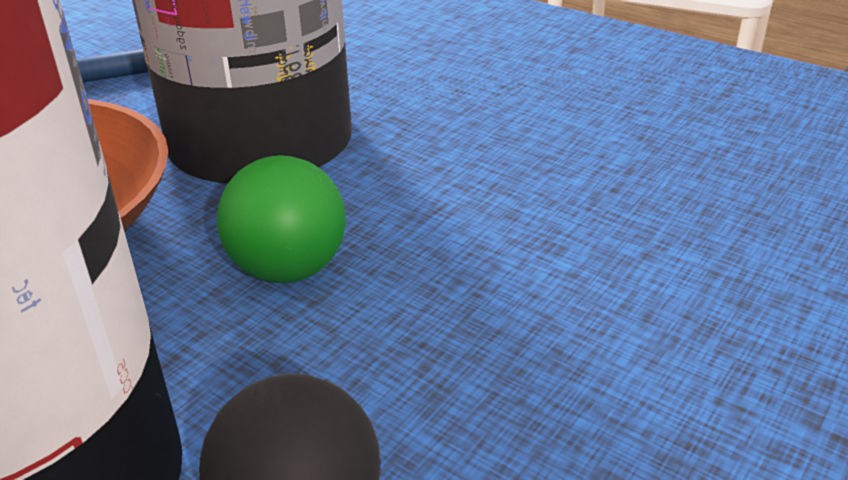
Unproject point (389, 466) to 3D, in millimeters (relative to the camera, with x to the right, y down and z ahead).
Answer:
(-9, 57, 216)

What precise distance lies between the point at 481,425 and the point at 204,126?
15.7cm

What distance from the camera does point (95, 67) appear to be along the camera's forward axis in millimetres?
395

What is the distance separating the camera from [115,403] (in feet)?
0.59

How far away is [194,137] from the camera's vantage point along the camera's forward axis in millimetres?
318

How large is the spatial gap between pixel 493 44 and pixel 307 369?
235mm

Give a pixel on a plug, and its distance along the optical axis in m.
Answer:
[112,65], 0.397 m

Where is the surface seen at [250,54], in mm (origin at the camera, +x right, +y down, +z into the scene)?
(-59, -64, 296)

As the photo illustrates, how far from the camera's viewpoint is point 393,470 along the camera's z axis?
215 mm

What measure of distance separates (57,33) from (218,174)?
176 mm

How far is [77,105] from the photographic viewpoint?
157mm

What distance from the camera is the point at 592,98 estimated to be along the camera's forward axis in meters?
0.38

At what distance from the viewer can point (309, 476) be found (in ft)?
0.57

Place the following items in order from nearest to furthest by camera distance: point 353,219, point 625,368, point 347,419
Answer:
point 347,419, point 625,368, point 353,219

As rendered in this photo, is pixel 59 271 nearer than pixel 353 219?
Yes

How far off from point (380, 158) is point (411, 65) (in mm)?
86

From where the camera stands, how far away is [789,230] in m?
0.29

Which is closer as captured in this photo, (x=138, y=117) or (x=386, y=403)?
(x=386, y=403)
